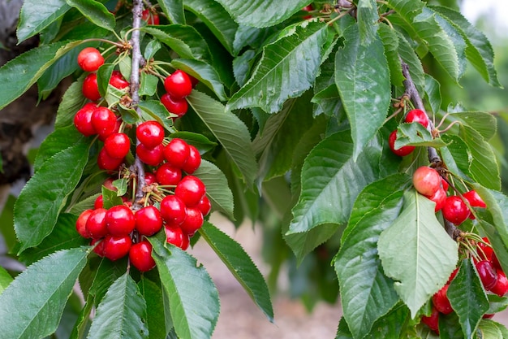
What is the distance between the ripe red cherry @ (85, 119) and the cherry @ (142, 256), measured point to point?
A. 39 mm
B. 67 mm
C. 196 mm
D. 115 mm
D. 115 mm
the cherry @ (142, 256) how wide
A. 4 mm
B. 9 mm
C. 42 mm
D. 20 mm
D. 20 mm
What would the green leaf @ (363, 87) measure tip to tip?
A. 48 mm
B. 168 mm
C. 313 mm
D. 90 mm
D. 90 mm
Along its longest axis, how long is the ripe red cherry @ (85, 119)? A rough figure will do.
23 mm
